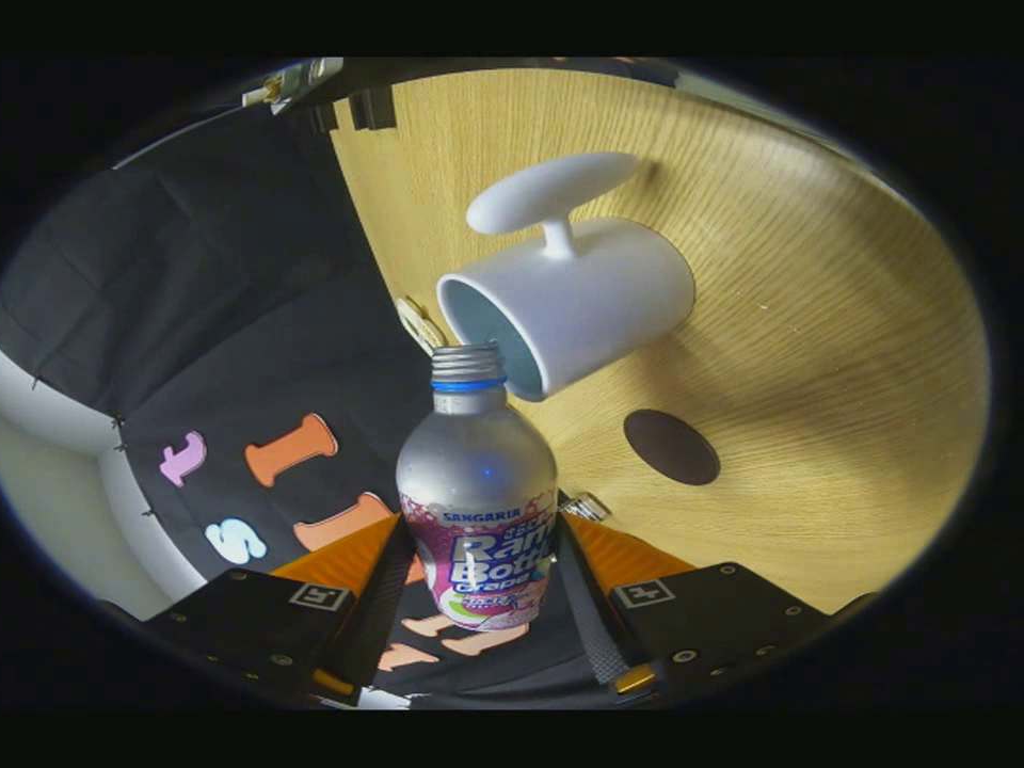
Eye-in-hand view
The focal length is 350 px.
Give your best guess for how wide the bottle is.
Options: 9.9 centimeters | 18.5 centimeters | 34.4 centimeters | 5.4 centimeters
5.4 centimeters
